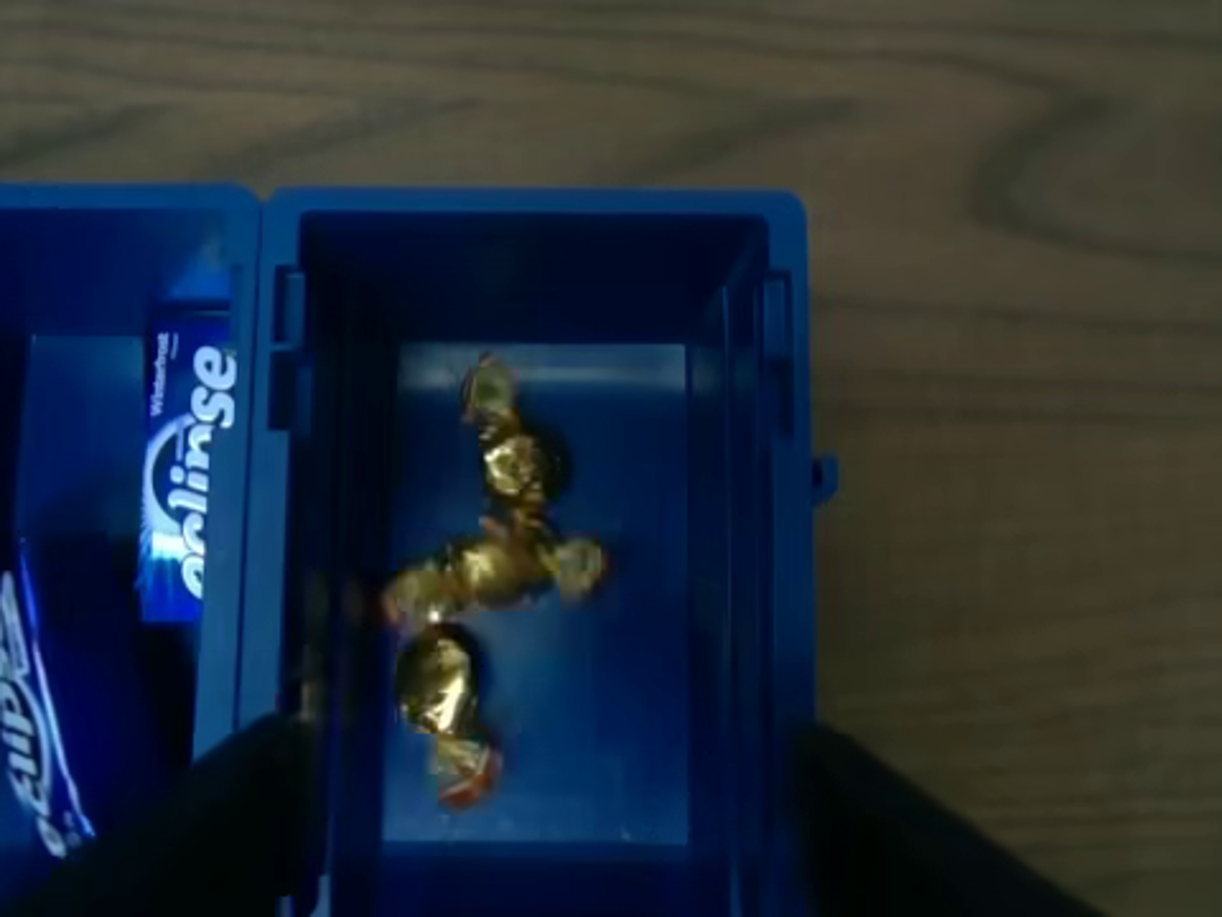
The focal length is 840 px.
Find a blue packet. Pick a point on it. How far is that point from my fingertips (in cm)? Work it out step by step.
Where the fingertips would meet: at (558, 722), depth: about 9.9 cm
Blue packet: at (189, 340), depth: about 20.5 cm
Ahead = object depth - fingertip depth = 20.5 - 9.9 = 10.6 cm
Right of the fingertips: about -9.1 cm
Down from the fingertips: about -6.2 cm
Distance = sqrt(ahead^2 + right^2 + down^2) = sqrt(10.6^2 + (-9.1)^2 + (-6.2)^2) = 15.3 cm
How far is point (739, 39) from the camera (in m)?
0.249
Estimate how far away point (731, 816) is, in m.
0.169
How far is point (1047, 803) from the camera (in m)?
0.223
